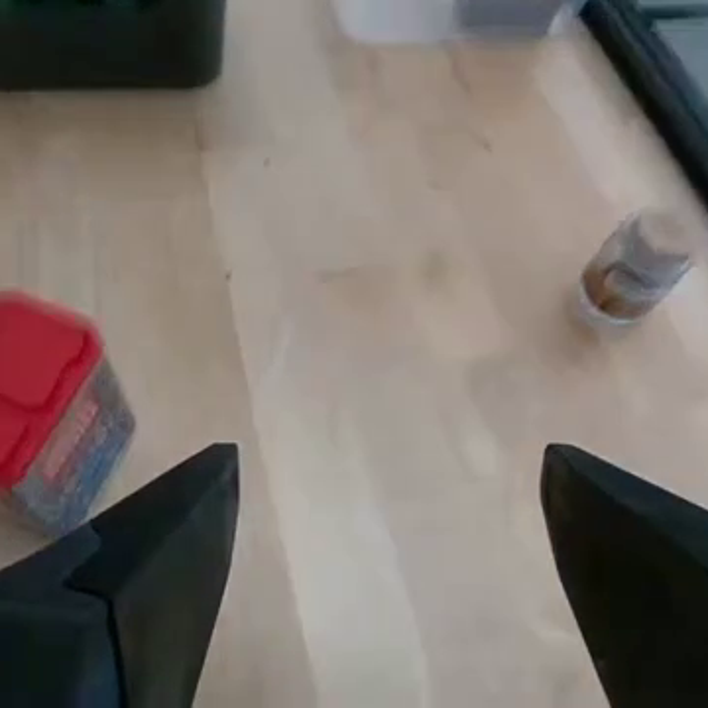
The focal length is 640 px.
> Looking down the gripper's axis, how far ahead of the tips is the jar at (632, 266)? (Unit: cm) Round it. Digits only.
21
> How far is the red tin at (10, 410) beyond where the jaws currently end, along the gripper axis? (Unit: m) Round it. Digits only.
0.09
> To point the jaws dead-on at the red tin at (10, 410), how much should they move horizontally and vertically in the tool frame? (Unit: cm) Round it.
left 11 and down 3
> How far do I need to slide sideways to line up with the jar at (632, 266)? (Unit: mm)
right 137
